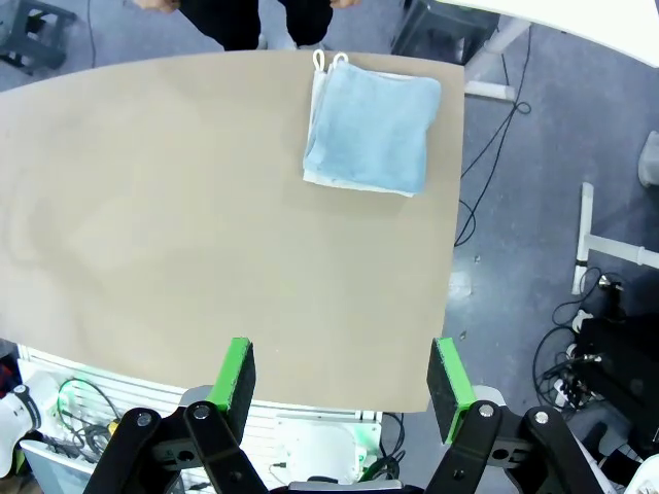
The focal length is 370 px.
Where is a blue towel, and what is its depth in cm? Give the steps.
Position in the image: (372, 118)
Edge pixels: (312, 118), (426, 140)
Apparent size = sqrt((426 - 312)**2 + (140 - 118)**2) = 116 px
True size ~ 16.9 cm
Distance from the camera = focal length * true size / apparent size = 370 * 16.9 / 116 = 53.9 cm
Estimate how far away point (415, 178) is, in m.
0.516
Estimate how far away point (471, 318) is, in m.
1.505
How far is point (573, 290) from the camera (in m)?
1.448
